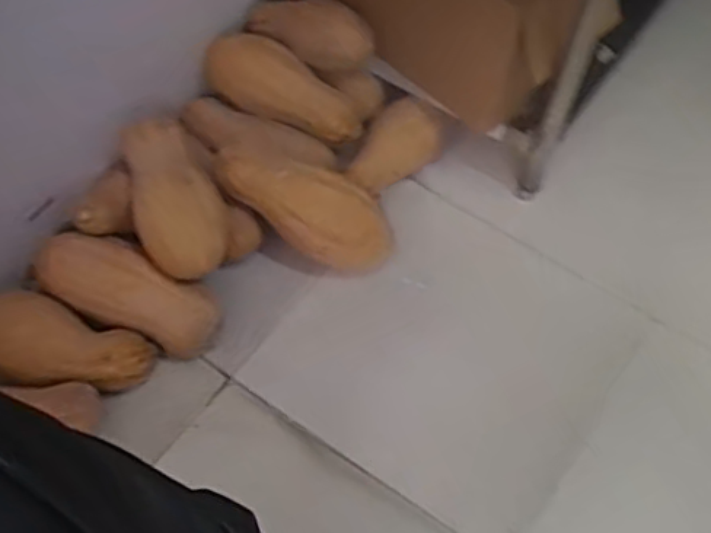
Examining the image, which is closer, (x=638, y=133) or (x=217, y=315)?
(x=217, y=315)

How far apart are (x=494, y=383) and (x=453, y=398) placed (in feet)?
0.27

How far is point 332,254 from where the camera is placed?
159.8 centimetres

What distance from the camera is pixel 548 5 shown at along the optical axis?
4.620 feet

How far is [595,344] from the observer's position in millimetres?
1573

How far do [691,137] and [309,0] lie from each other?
33.36 inches

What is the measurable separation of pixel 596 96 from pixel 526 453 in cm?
77.1

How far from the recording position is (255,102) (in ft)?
5.66

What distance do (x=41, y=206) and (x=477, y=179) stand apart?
2.832 feet

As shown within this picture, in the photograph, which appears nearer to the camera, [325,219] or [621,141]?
[325,219]

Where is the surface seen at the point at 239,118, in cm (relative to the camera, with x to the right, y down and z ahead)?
(-23.3, -29.7, 167.8)

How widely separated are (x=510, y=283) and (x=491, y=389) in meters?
0.22

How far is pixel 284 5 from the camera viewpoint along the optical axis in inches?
66.68

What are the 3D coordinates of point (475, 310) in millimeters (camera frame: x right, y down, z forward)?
(233, 86, 1599)

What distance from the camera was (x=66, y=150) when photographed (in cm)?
160.2

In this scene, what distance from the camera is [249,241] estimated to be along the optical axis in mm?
1595

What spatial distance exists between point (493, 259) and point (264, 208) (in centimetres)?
46.2

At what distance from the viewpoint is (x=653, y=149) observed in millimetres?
1729

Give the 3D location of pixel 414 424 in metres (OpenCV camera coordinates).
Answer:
(0.108, 0.288, 1.510)

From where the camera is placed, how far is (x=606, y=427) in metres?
1.50

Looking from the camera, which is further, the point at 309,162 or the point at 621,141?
the point at 621,141
